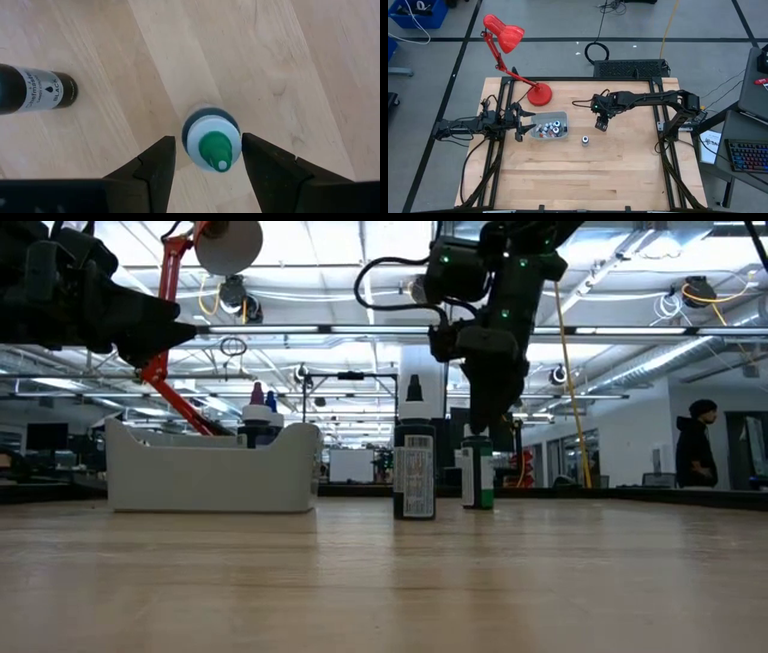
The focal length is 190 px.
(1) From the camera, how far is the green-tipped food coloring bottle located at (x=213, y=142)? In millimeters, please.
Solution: 85
